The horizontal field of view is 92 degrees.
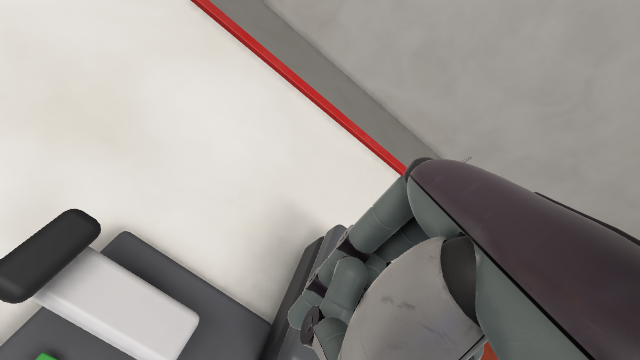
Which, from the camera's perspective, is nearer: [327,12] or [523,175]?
[327,12]

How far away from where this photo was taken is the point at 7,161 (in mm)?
338

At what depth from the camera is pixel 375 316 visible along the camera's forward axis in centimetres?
8.4

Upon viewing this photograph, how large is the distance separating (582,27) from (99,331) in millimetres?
2787

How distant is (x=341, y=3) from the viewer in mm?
2347

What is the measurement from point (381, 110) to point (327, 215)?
2.284 m

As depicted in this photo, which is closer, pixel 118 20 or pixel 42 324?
pixel 42 324

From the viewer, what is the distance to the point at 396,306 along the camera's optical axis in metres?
0.080

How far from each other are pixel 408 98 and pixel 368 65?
43.6 cm

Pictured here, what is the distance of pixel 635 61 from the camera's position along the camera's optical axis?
6.658 ft

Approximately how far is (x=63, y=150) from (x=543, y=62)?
2722 millimetres

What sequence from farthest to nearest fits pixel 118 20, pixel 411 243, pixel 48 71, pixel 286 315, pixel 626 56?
pixel 626 56, pixel 118 20, pixel 48 71, pixel 286 315, pixel 411 243

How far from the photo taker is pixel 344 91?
249.4 cm

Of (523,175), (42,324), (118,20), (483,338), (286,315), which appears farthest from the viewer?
(523,175)

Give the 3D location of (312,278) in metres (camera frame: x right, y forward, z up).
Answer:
(-0.004, 0.172, -0.054)

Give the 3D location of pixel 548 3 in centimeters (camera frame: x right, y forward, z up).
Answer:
(145.3, 198.5, 112.2)

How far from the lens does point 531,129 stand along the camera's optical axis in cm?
248.6

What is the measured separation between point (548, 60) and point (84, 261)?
276.5cm

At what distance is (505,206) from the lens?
3.03 inches

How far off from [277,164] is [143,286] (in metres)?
0.327

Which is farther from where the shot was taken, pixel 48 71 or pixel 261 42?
pixel 261 42

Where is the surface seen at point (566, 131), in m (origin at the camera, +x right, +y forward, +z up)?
(1.908, 2.416, 0.375)

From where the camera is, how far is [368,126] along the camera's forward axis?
95.10 inches
